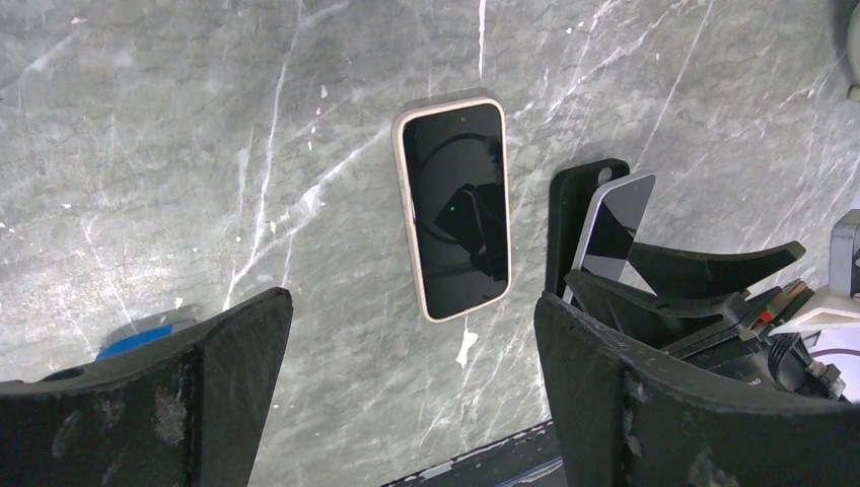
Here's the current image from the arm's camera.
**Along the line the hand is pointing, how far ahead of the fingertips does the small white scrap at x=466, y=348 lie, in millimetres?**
around 83 mm

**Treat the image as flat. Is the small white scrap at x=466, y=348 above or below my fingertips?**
below

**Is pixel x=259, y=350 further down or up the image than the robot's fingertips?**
down

